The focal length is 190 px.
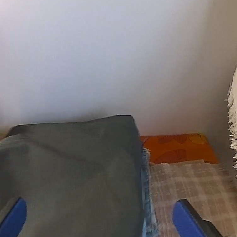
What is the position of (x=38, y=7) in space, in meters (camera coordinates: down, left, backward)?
(-0.180, 0.119, -0.250)

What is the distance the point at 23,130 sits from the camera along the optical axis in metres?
0.333

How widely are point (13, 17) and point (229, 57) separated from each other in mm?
381

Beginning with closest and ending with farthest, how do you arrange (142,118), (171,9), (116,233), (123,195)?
(116,233) < (123,195) < (171,9) < (142,118)

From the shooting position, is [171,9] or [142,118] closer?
[171,9]

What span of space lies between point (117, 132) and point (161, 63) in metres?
0.142

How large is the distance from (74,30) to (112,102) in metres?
0.146

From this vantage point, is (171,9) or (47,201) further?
(171,9)

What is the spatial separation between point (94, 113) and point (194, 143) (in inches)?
9.02

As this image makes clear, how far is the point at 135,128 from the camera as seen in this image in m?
0.305

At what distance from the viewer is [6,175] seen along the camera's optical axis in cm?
23.5

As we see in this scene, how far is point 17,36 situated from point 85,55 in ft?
0.394

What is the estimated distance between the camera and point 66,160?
0.260 metres

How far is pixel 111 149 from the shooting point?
270 mm

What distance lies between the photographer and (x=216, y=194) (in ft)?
0.962

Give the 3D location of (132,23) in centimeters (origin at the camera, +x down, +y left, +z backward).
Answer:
(-15.1, -2.5, -28.0)

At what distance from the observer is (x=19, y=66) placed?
30.2 cm

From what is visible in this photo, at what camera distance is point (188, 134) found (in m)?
0.416

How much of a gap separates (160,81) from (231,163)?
232 millimetres

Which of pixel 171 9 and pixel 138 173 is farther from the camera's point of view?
pixel 171 9

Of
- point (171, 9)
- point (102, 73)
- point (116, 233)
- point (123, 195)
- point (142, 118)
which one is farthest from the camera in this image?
point (142, 118)

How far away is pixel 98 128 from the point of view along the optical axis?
31.4cm

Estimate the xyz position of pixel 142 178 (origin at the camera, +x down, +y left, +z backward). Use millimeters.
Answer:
(72, -31, -228)
